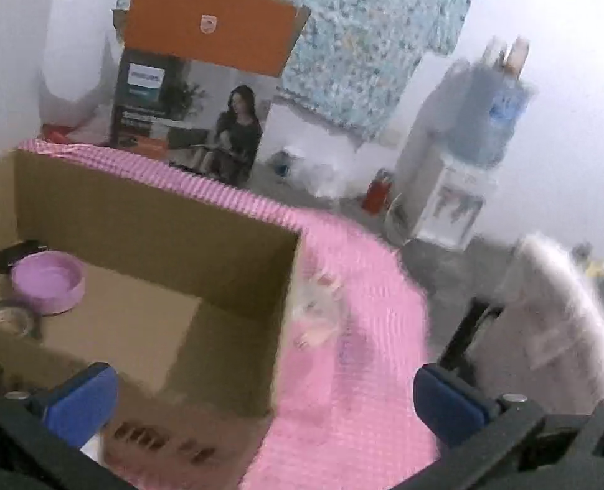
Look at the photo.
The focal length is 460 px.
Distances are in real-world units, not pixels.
- What distance is there between the point at [205, 161] and the point at [466, 121]? A rough figure will do.
- 3 feet
- Estimate how far from the lens the point at [202, 114] is. A rough figure will do.
- 4 feet
- I'm trying to figure out if the point at [80, 40] or the point at [292, 158] is closer to the camera. Which?
- The point at [80, 40]
- Distance from the point at [202, 114] to the point at [423, 208]? A rough figure will do.
- 3 feet
- how about the point at [205, 161], is it farther than 2 feet from the camera
- Yes
- Estimate the camera's range to the point at [299, 61]. A rough figure will do.
- 6 feet
- Please tell me the depth of the point at [466, 121] as seen from the camera. A rough figure will do.
- 6 feet
- So how far is the point at [292, 158] from the point at [80, 40]? A rough figure will do.
- 3 feet
